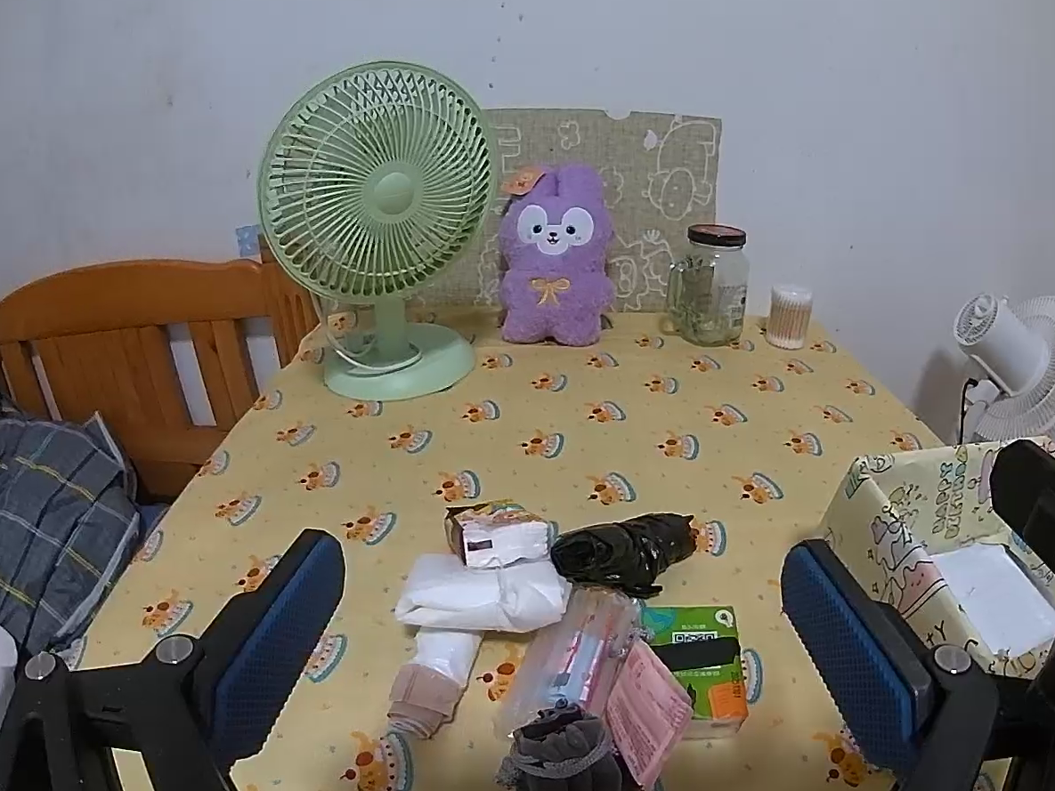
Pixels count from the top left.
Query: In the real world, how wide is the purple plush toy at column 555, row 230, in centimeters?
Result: ~12.2 cm.
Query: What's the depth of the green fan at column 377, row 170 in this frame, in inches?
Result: ~15.8 in.
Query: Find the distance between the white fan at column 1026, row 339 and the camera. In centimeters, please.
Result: ~59.3 cm.
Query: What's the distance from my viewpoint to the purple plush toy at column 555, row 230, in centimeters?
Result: ~62.7 cm.
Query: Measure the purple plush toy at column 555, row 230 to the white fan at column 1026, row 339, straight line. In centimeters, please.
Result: ~70.7 cm.
